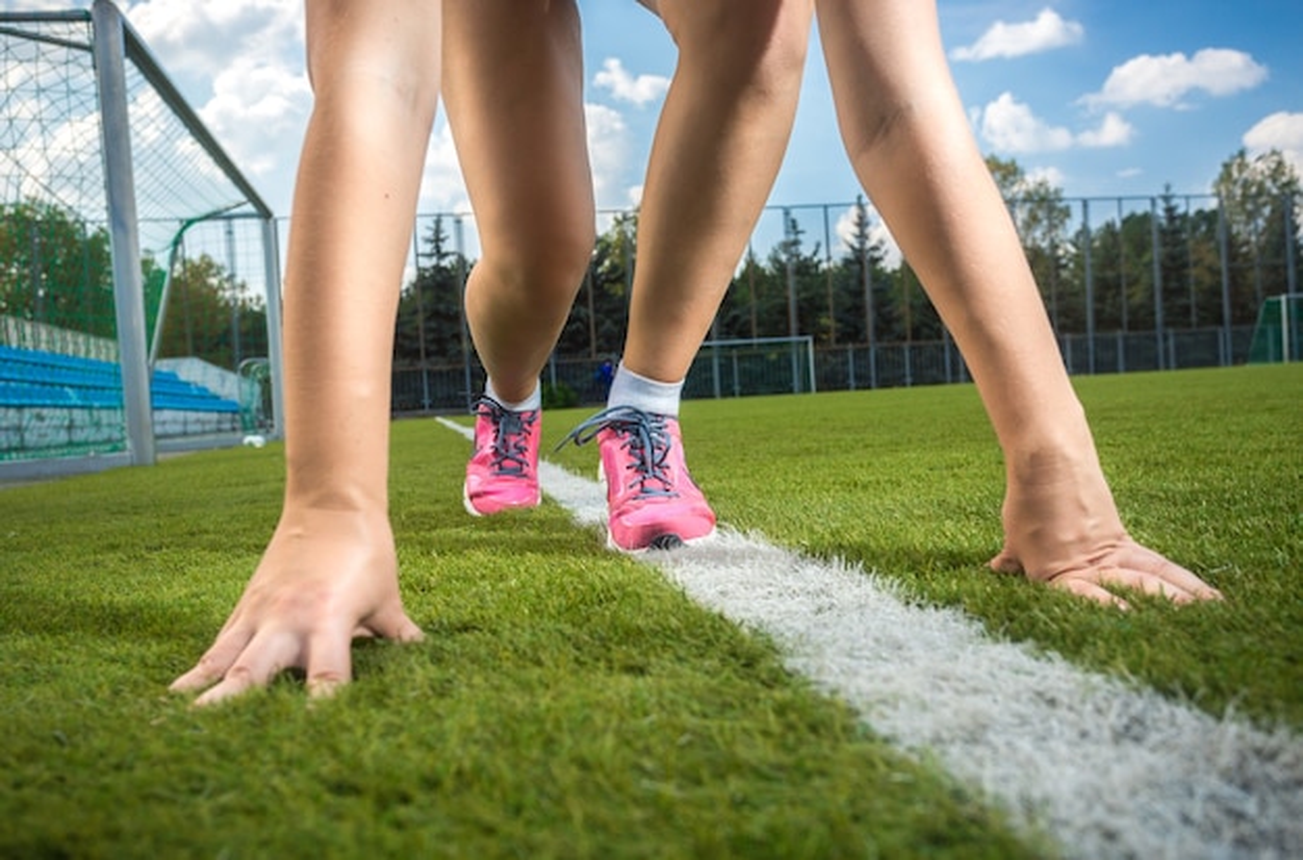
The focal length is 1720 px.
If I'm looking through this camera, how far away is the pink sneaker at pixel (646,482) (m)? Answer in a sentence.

The distance from the camera to the pink sneaker at pixel (646,482) is 1.35m.

